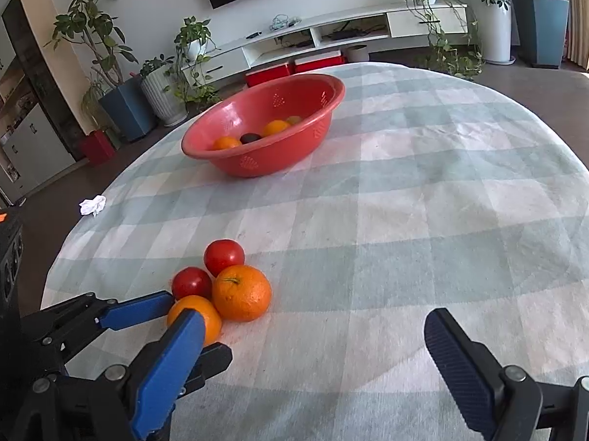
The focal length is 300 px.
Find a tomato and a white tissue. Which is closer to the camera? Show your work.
Tomato: at (223, 252), depth ≈ 20.9 cm
White tissue: at (91, 206), depth ≈ 37.7 cm
Compare the depths: 20.9 < 37.7
Answer: tomato
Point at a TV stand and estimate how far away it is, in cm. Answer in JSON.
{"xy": [397, 21], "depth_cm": 147.0}
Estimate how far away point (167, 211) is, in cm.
32.4
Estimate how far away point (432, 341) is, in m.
0.11
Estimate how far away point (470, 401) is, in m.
0.07
